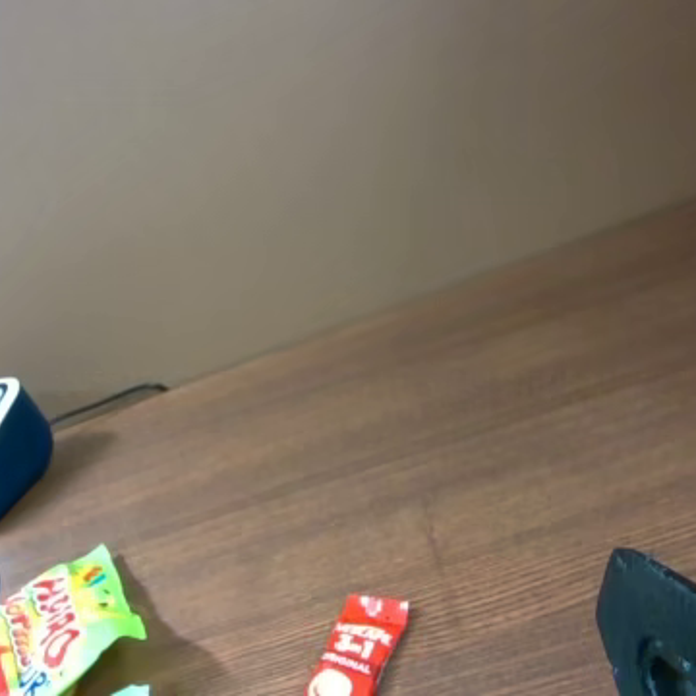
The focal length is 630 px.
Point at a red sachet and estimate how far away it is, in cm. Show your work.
Position in the image: (370, 627)
Opposite edges: (332, 636), (386, 662)
Size in pixels = √((386 - 332)² + (662 - 636)²) = 60 px
True size ≈ 3.0 cm
Depth = focal length · true size / size in pixels = 630 · 3.0 / 60 = 31.5 cm
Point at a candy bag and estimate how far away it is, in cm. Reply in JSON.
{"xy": [64, 617], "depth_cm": 34.1}
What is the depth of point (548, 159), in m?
0.586
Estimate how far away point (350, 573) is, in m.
0.345
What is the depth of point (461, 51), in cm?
54.0
